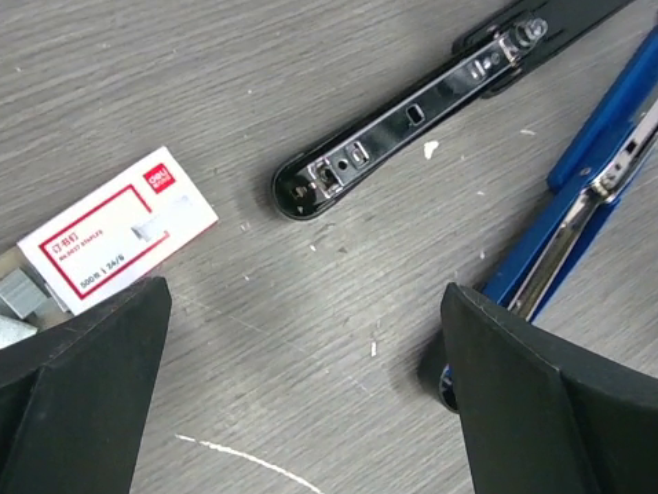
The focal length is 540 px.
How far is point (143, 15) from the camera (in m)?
0.237
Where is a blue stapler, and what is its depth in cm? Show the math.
Position in the image: (593, 172)
Endpoints: (574, 138), (632, 179)
Size in pixels = sqrt((632 - 574)^2 + (179 - 138)^2) = 71 px
True size ≈ 4.0 cm
Depth = focal length * true size / size in pixels = 540 * 4.0 / 71 = 30.4 cm
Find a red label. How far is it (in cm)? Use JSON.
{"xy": [160, 179], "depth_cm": 22.1}
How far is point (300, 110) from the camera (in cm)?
25.8
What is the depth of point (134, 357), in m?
0.121
